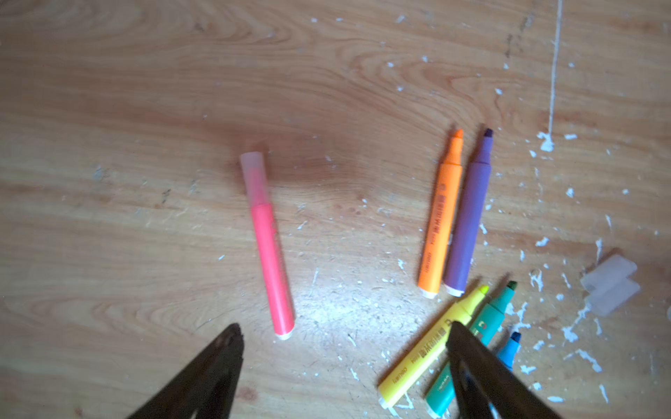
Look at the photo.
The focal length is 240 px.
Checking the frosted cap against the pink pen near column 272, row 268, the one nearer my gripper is the pink pen.
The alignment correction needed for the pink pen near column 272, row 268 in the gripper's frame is 2.0 inches to the left and 1.2 inches down.
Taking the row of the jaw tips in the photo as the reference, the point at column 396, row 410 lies below it.
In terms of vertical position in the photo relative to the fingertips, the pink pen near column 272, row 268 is further up.
